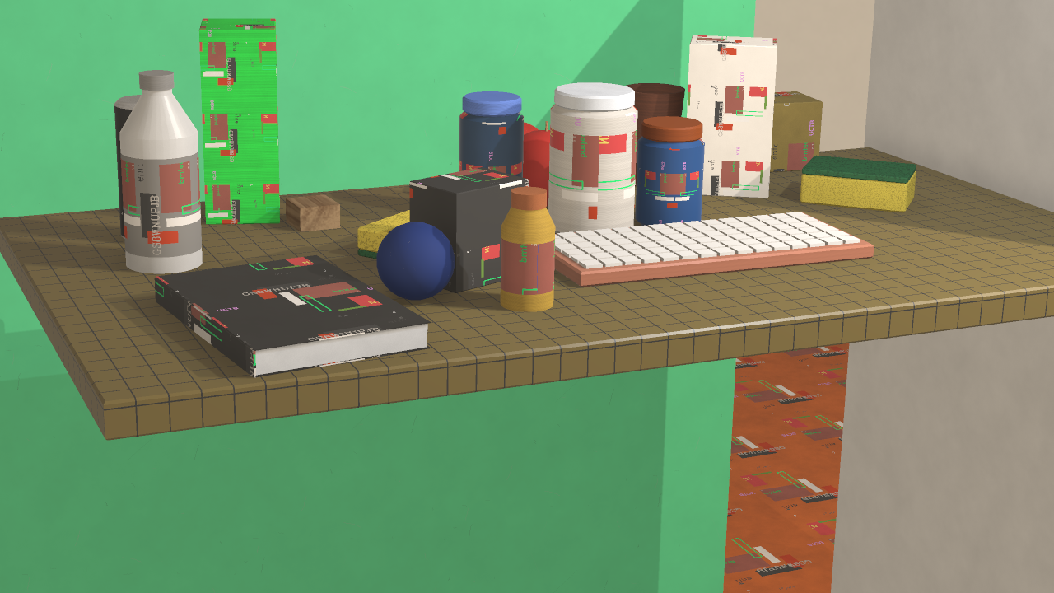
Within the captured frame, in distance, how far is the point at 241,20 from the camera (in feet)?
5.79

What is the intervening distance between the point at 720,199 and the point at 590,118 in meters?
0.26

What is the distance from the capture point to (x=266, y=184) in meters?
1.75

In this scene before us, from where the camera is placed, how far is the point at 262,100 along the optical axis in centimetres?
172.6

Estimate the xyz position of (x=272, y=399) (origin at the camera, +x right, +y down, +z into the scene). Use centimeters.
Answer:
(-19.0, 7.7, 132.8)

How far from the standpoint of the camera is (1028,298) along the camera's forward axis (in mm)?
1596

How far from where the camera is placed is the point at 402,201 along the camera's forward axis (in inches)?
73.23

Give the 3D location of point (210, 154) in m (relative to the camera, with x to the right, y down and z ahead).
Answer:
(-0.308, -0.138, 1.735)

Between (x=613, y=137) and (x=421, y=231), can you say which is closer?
(x=421, y=231)

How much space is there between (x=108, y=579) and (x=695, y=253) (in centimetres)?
101.3

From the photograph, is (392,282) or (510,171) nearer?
(392,282)

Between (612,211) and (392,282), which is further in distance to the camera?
(612,211)

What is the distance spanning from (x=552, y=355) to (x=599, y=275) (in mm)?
179

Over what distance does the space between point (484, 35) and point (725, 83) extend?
1.587 feet

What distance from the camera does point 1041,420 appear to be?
191.8cm

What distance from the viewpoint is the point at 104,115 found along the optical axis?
2.10 metres

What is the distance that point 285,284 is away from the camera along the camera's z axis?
4.881 feet
